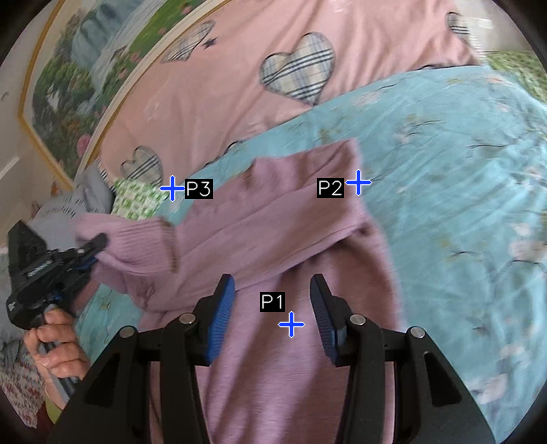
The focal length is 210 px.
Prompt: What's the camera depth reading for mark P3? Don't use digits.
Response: Twenty-seven inches.

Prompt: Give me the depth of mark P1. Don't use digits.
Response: Eight inches.

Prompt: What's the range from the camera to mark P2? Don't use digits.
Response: Ten inches.

